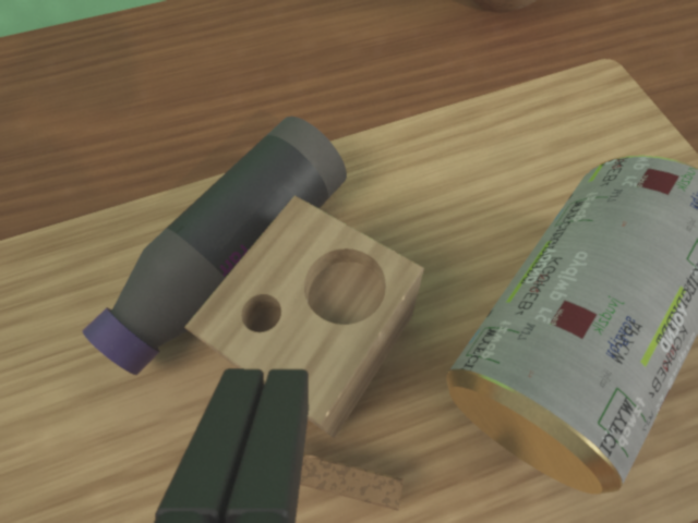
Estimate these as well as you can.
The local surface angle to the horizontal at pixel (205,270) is 41 degrees.
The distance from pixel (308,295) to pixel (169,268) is 2.4 inches.
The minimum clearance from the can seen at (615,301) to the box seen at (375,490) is 1.4 inches.
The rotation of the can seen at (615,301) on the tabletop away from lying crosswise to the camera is 52 degrees.
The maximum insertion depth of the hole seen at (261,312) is 0.6 inches.
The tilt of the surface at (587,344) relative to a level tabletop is 5 degrees.
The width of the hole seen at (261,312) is 0.6 inches.
